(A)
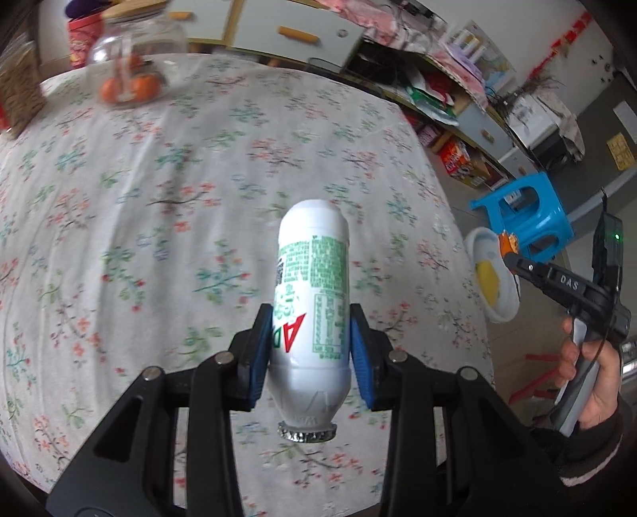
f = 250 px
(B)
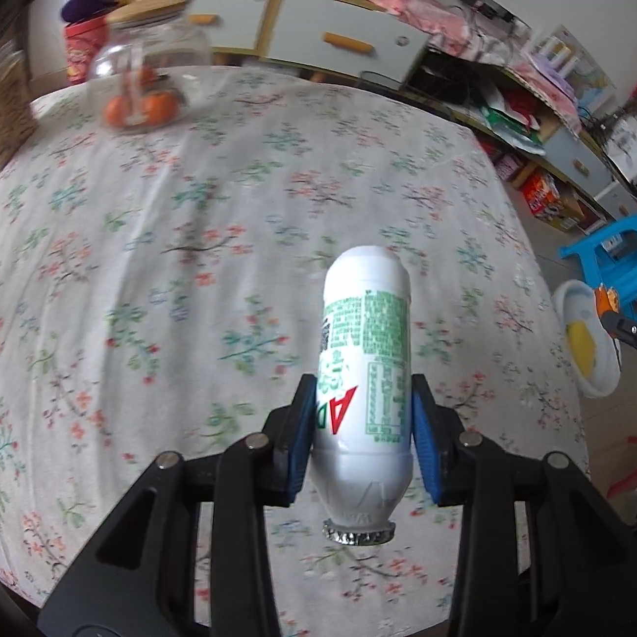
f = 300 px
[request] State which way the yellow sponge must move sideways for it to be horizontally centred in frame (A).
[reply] left
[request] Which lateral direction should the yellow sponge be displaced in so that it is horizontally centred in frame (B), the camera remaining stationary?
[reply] left
